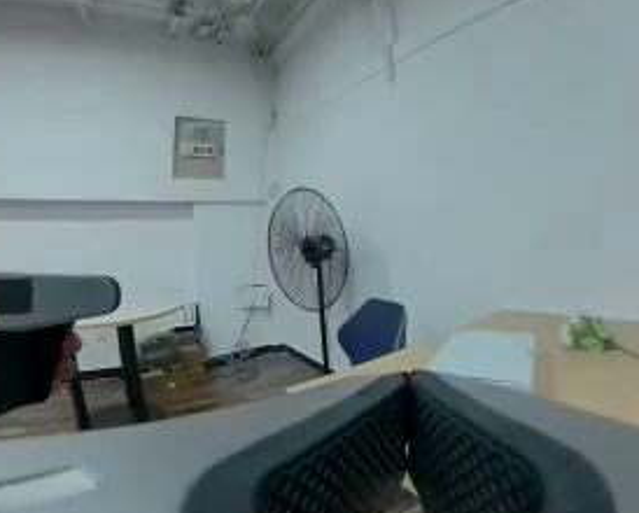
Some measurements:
> Tell me if the spot at column 204, row 152 is nearer to the camera than 23 ft. True or false?
true
> How far from the camera would you say the spot at column 630, row 397 is? I need it in feet. Leave out the unit.
1.7
> Guess how far the spot at column 208, row 208 is from the lens. I need it in feet. Leave out the unit.
10.2
> Tell me the distance from the camera to the spot at column 313, row 33. I need it in feet. Leave out the unit.
8.4
> Let me know the depth of the spot at column 145, row 364. I need it in feet. Leave out the unit.
8.8
> Could you estimate how far the spot at column 99, row 206 is from the camera? I need it in feet. Leave out the unit.
9.0
